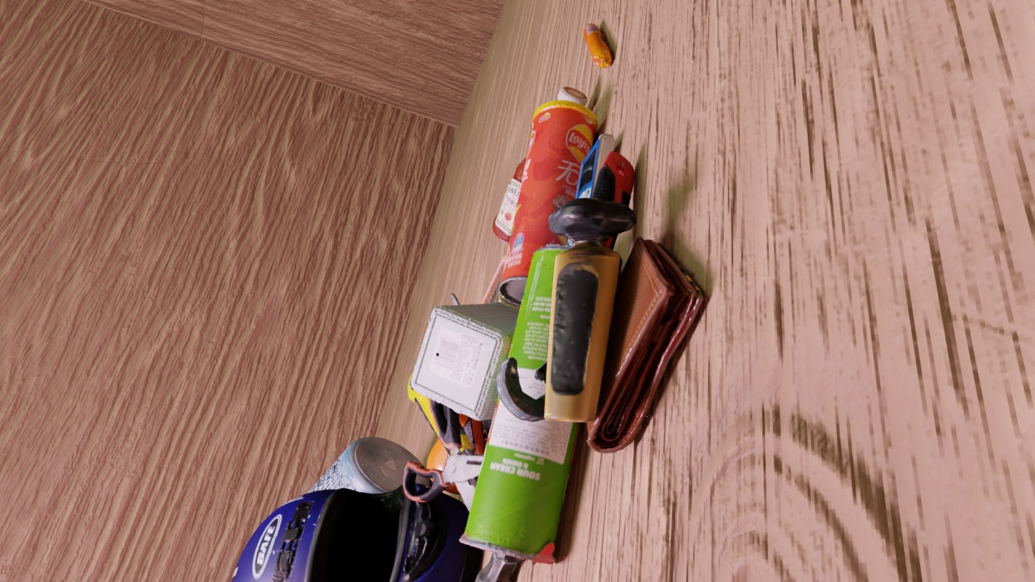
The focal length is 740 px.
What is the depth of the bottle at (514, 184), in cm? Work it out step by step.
Edge pixels: (578, 89), (493, 233)
Real size across the view ≈ 20.4 cm
Size in the image = √((578 - 493)² + (233 - 89)²) = 167 px
Distance from the camera = focal length · real size / size in the image = 740 · 20.4 / 167 = 90.4 cm
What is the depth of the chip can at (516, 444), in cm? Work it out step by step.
Edge pixels: (564, 246), (487, 549)
Real size across the view ≈ 24.3 cm
Size in the image = √((564 - 487)² + (549 - 246)²) = 313 px
Distance from the camera = focal length · real size / size in the image = 740 · 24.3 / 313 = 57.5 cm
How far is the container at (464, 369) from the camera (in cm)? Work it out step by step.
Edge pixels: (498, 303), (469, 417)
Real size across the view ≈ 10.5 cm
Size in the image = √((498 - 469)² + (417 - 303)²) = 118 px
Distance from the camera = focal length · real size / size in the image = 740 · 10.5 / 118 = 65.8 cm
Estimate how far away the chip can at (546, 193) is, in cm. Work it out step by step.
Edge pixels: (561, 100), (518, 306)
Real size across the view ≈ 21.7 cm
Size in the image = √((561 - 518)² + (306 - 100)²) = 210 px
Distance from the camera = focal length · real size / size in the image = 740 · 21.7 / 210 = 76.5 cm
